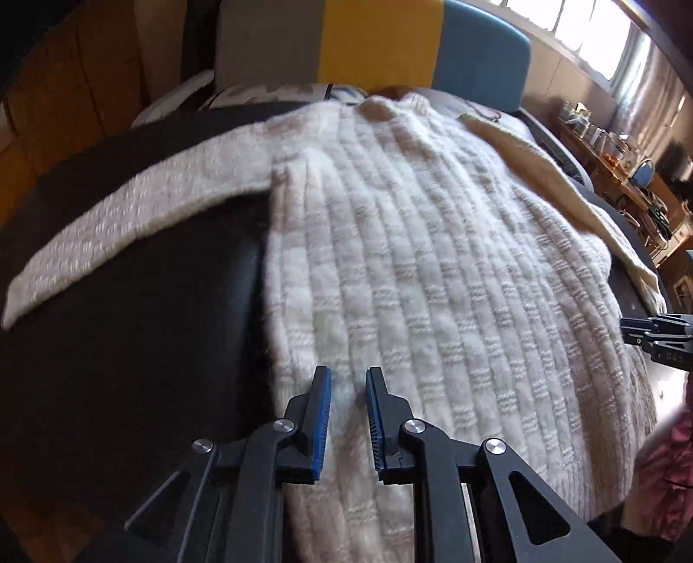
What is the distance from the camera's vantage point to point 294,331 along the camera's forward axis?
13.2 cm

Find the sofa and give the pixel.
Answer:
(381, 47)

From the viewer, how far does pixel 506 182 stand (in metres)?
0.24

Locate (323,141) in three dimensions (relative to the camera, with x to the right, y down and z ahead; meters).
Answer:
(-0.023, -0.162, 0.230)

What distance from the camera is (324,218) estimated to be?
17.5cm

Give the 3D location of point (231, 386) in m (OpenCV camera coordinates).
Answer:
(-0.064, 0.048, 0.134)

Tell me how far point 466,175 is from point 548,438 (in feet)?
0.80

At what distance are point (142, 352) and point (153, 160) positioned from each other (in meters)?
0.27

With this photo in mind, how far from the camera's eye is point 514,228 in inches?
7.85

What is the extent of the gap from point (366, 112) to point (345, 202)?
19.1cm

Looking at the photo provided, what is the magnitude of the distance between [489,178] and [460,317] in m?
0.20

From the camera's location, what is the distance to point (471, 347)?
0.13 meters

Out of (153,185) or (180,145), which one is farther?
(180,145)

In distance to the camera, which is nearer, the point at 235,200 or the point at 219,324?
the point at 219,324

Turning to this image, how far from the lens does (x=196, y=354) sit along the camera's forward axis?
5.50 inches

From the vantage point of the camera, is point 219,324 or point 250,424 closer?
point 250,424

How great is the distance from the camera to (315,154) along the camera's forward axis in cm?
21.2

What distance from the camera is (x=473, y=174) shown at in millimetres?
235
